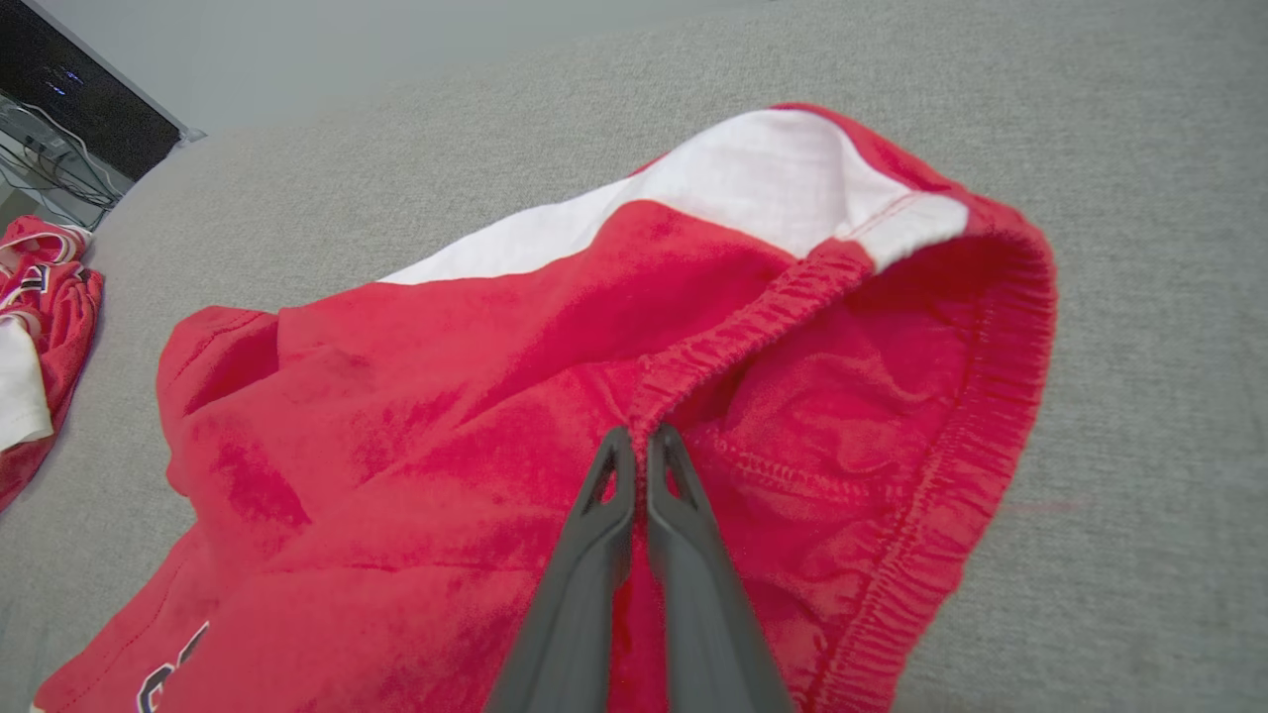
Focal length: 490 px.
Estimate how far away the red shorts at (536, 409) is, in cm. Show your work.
True span ≈ 25.2 cm
Edge pixels: (161, 410), (1036, 408)
Span in the image = √((1036 − 161)² + (410 − 408)²) = 875 px
Depth = focal length × true span ÷ span in the image = 490 × 25.2 ÷ 875 = 14.1 cm
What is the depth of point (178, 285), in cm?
28.4
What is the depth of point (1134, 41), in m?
0.16
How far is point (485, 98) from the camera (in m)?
0.28
